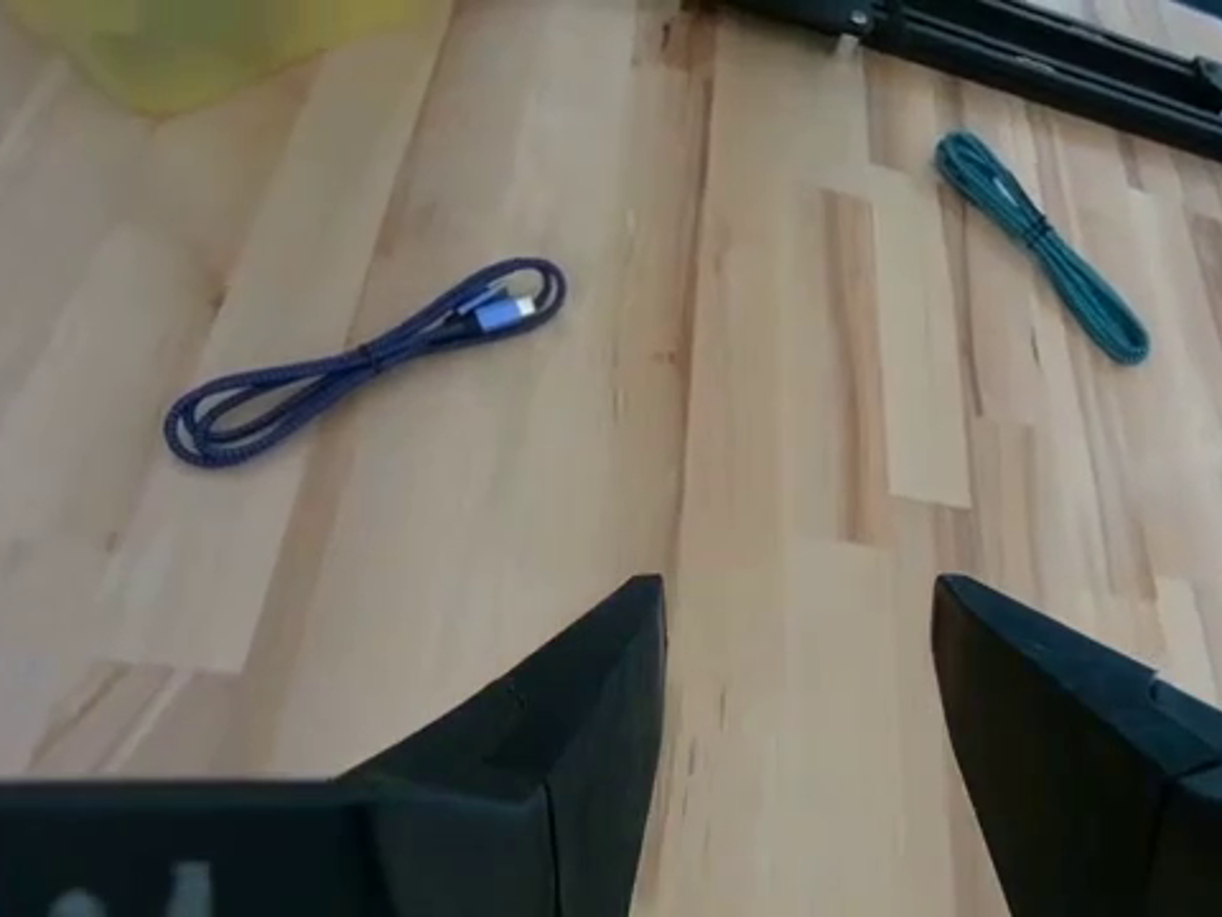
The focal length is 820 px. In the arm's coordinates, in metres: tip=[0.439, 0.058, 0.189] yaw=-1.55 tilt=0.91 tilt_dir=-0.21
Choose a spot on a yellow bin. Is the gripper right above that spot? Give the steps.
Yellow bin: at (169, 52)
Where the gripper would land: (595, 798)
Error right in the picture ≈ -0.201 m
Error up in the picture ≈ 0.265 m
Picture right, in the arm's axes = (cos(yaw), sin(yaw)) = (cos(-1.55), sin(-1.55)) = (0.021, -1.000)
Picture up, in the arm's axes = (-sin(yaw), cos(yaw)) = (1.000, 0.021)
Move = error right × picture right + error up × picture up = -0.201 × (0.021, -1.000) + 0.265 × (1.000, 0.021) = (0.261, 0.207) m
Target = tip + move = (0.439, 0.058) + (0.261, 0.207) = (0.700, 0.265) m
Length of the move = √(0.261² + 0.207²) = 0.333 m
Lined up (within 0.02 m)? 0.333 ≥ 0.02, so no
